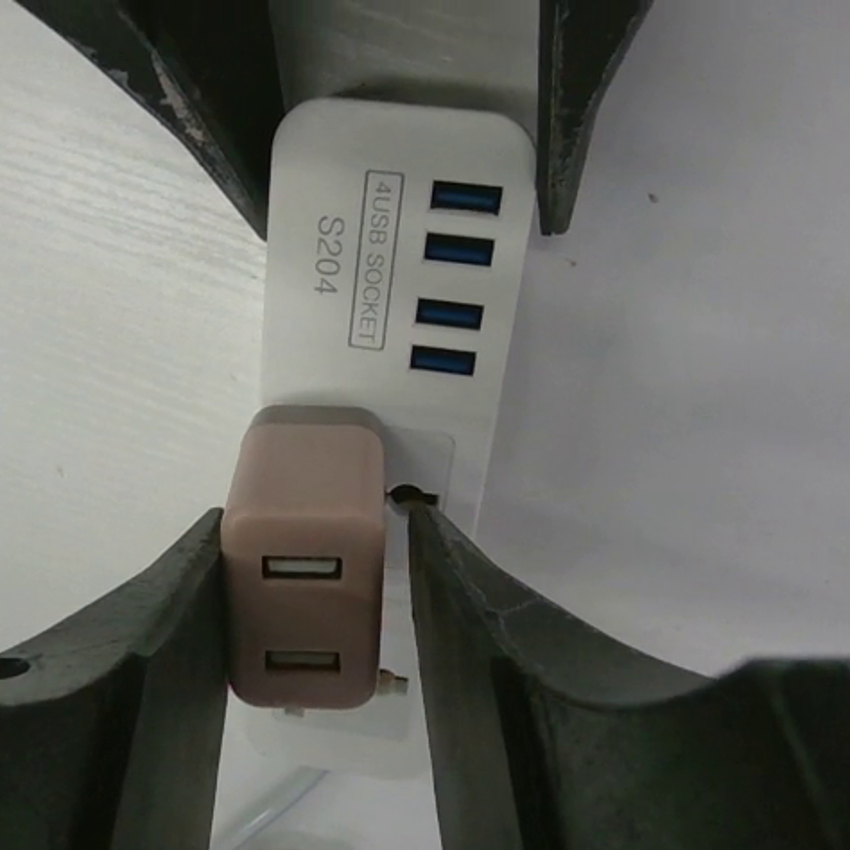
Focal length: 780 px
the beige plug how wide 2.5 cm
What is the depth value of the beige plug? 11.9 cm
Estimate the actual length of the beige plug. 5.5 cm
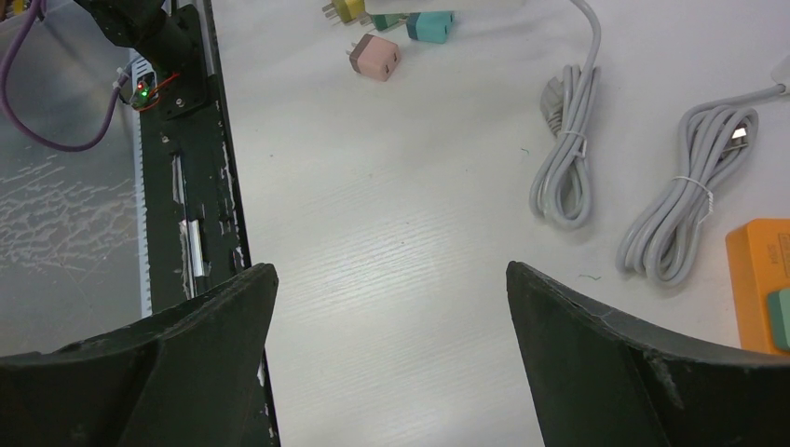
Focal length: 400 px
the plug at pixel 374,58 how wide 5.2 cm
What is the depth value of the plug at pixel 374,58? 45.2 cm
